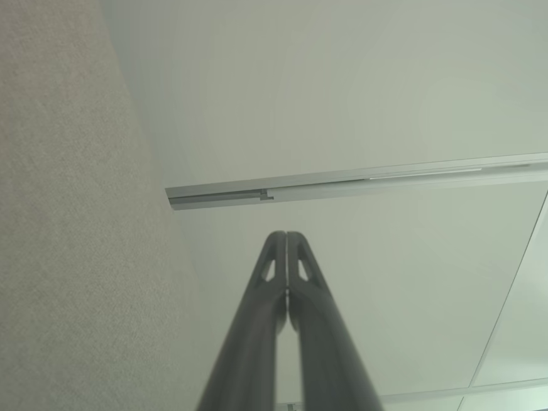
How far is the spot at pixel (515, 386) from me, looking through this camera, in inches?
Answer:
47.7 in
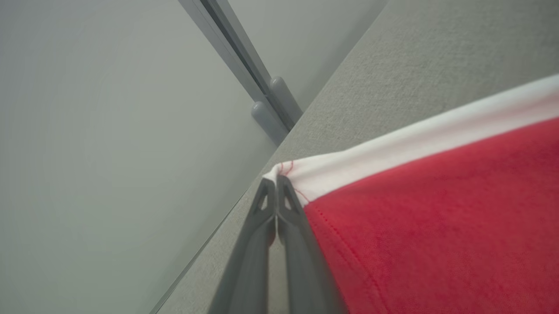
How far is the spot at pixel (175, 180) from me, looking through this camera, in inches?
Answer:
17.4 in
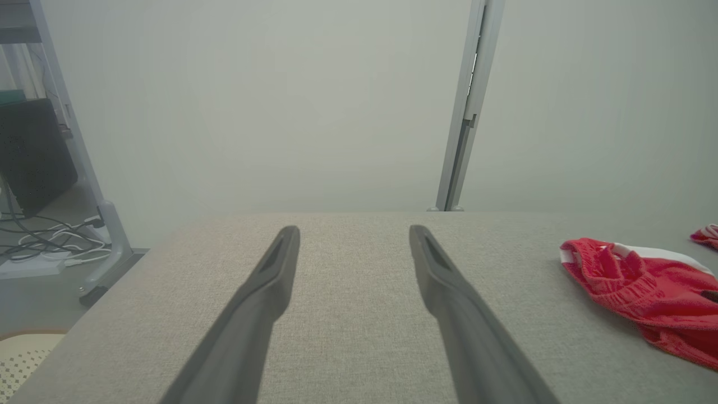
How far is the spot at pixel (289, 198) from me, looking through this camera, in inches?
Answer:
32.7 in
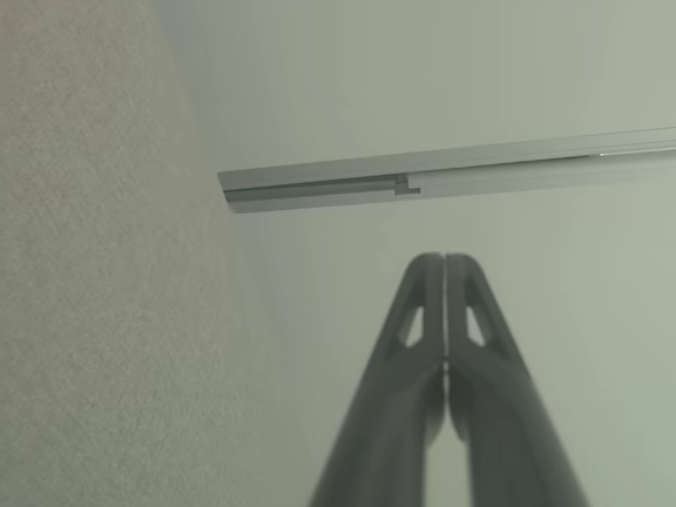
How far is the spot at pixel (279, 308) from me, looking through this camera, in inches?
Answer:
37.4 in
